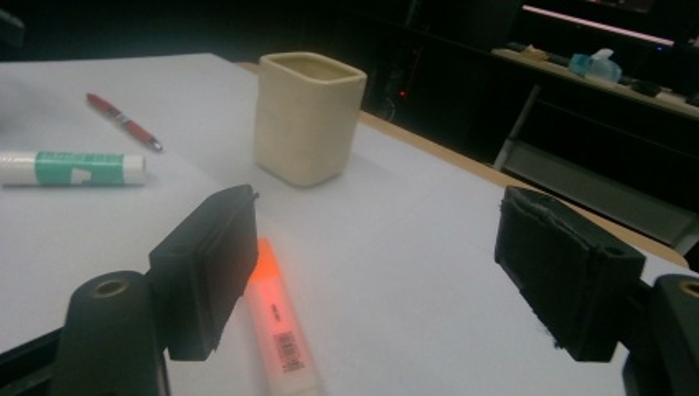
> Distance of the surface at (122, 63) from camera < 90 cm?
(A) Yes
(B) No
A
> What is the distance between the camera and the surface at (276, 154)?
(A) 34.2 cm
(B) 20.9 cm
A
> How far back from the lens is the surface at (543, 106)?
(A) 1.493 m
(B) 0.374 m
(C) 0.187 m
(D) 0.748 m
A
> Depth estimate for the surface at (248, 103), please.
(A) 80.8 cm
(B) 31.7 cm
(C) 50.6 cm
C
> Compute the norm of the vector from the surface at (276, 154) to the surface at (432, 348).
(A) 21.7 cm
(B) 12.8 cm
A
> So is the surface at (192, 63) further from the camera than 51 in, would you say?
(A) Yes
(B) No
B
